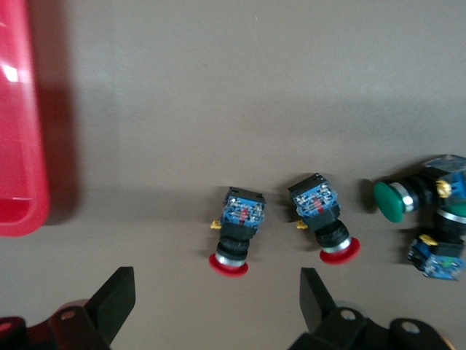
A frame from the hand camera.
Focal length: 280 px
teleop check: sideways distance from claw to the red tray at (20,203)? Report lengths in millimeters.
Roughly 194 millimeters to the left.

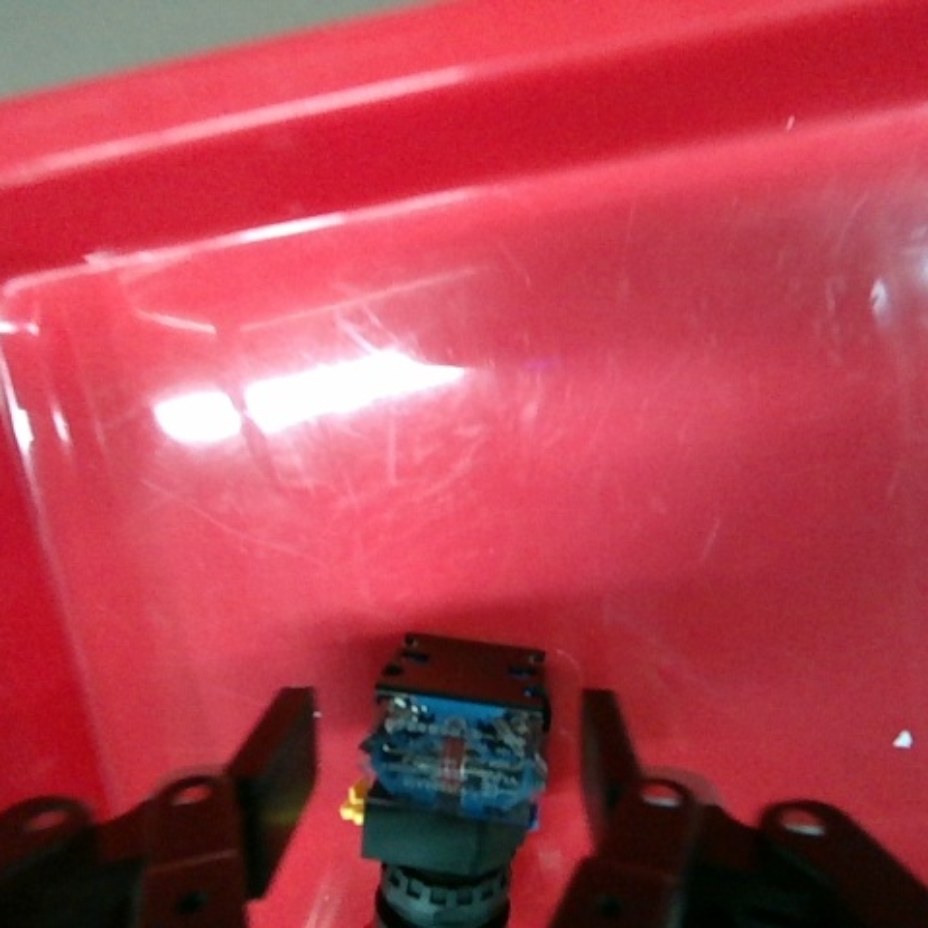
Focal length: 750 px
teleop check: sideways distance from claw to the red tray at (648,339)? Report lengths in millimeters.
Roughly 42 millimeters to the right.

